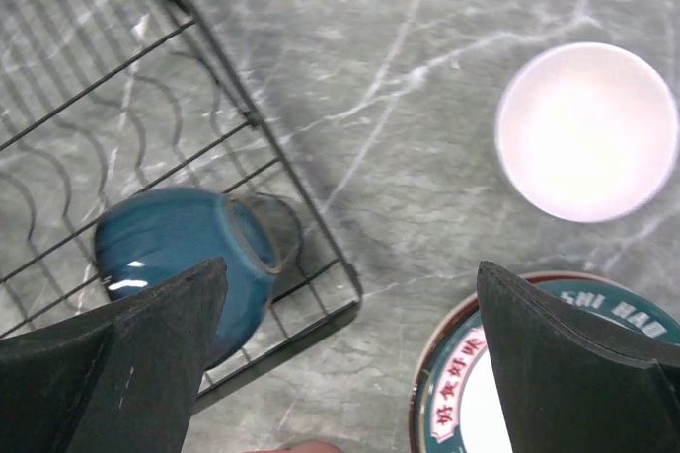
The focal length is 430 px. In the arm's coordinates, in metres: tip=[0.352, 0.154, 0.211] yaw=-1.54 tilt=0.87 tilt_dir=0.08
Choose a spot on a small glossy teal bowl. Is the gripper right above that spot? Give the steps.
Small glossy teal bowl: at (176, 226)
Going straight down, the gripper lands at: (376, 237)
Offset right in the image ≈ -0.107 m
Offset up in the image ≈ 0.012 m
Image right, in the arm's axes = (cos(yaw), sin(yaw)) = (cos(-1.54), sin(-1.54)) = (0.031, -1.000)
Image up, in the arm's axes = (-sin(yaw), cos(yaw)) = (1.000, 0.031)
Move = offset right × image right + offset up × image up = -0.107 × (0.031, -1.000) + 0.012 × (1.000, 0.031) = (0.009, 0.107) m
New position = tip + move = (0.352, 0.154) + (0.009, 0.107) = (0.361, 0.261) m
Distance to move = √(0.009² + 0.107²) = 0.107 m
Lined up (within 0.02 m)? 0.107 ≥ 0.02, so no
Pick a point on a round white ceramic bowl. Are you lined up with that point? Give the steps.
Round white ceramic bowl: at (589, 119)
Going straight down, the gripper lands at: (376, 237)
Offset right in the image ≈ 0.154 m
Offset up in the image ≈ 0.085 m
Image right, in the arm's axes = (cos(yaw), sin(yaw)) = (cos(-1.54), sin(-1.54)) = (0.031, -1.000)
Image up, in the arm's axes = (-sin(yaw), cos(yaw)) = (1.000, 0.031)
Move = offset right × image right + offset up × image up = 0.154 × (0.031, -1.000) + 0.085 × (1.000, 0.031) = (0.090, -0.151) m
New position = tip + move = (0.352, 0.154) + (0.090, -0.151) = (0.442, 0.003) m
Distance to move = √(0.090² + (-0.151)²) = 0.176 m
Lined up (within 0.02 m)? 0.176 ≥ 0.02, so no
